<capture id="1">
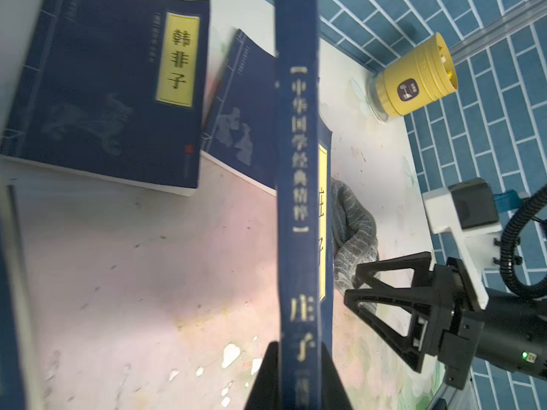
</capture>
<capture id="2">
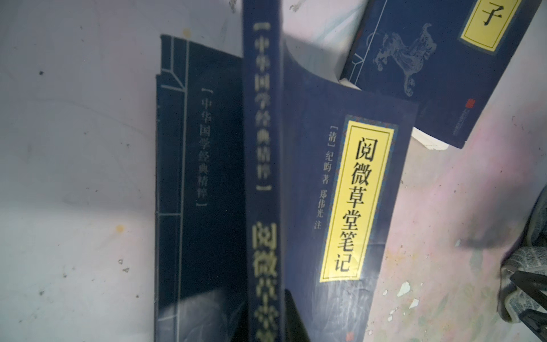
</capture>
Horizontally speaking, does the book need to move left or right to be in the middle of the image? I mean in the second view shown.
left

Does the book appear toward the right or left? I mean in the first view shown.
left

